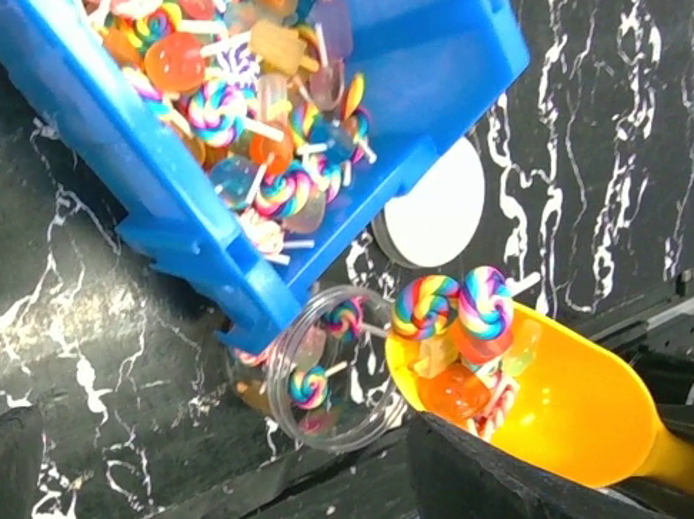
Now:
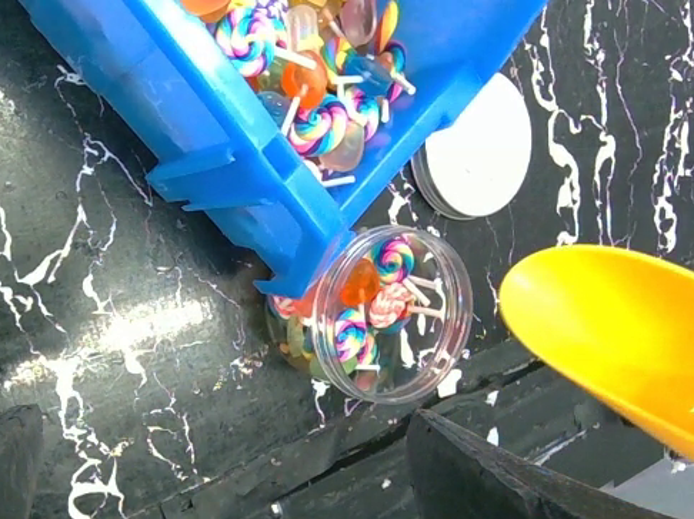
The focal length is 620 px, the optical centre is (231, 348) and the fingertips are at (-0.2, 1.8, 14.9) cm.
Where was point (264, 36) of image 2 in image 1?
[235, 109]
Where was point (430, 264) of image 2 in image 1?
[381, 313]
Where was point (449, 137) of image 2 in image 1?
[407, 193]
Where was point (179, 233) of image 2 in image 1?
[145, 280]
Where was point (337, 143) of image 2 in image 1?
[300, 208]
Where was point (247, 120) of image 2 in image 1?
[210, 219]
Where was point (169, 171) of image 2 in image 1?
[138, 234]
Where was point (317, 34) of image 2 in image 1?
[287, 99]
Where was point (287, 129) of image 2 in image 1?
[254, 193]
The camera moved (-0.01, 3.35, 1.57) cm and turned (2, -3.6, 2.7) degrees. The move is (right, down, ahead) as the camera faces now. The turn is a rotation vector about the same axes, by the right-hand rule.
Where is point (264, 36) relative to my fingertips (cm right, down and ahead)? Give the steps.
Match in image 1: (235, 109)
Lens distortion: small
Corrected for the turn = (235, 109) rotated by (-2, 3.6, -2.7) degrees = (263, 132)
Shift in y = 132 - 36 = 96 px
Pixels from centre = 132 - 348 = -216 px
Depth = (focal length * move down - pixels from centre * move ahead) / shift = (620 * 3.35 - (-216) * 1.57) / 96 = (2077 - (-339.12)) / 96 = 2416.12 / 96 = 25.2 cm
Right of the camera = (x - centre x) * depth / focal length = (264 - 231) * 25.2 / 620 = 1.3 cm
Down from the camera = (y - centre y) * depth / focal length = (36 - 348) * 25.2 / 620 = -12.7 cm
From the fingertips = (right, down, depth) - fingertips = (1.3, -12.7, 25.2) - (-0.2, 1.8, 14.9) = (1.5, -14.5, 10.3) cm
Is that point where the fingertips would close? no
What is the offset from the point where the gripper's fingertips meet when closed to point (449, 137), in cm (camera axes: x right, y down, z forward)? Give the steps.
Match in image 1: (407, 193)
Lens distortion: small
Corrected for the turn = (407, 193) rotated by (-2, 3.6, -2.7) degrees = (441, 204)
Shift in y = 204 - 137 = 67 px
Pixels from centre = 204 - 348 = -144 px
Depth = (focal length * move down - pixels from centre * move ahead) / shift = (620 * 3.35 - (-144) * 1.57) / 67 = (2077 - (-226.08)) / 67 = 2303.08 / 67 = 34.4 cm
Right of the camera = (x - centre x) * depth / focal length = (449 - 231) * 34.4 / 620 = 12.1 cm
Down from the camera = (y - centre y) * depth / focal length = (137 - 348) * 34.4 / 620 = -11.7 cm
From the fingertips = (right, down, depth) - fingertips = (12.1, -11.7, 34.4) - (-0.2, 1.8, 14.9) = (12.3, -13.5, 19.5) cm
Is that point where the fingertips would close? no
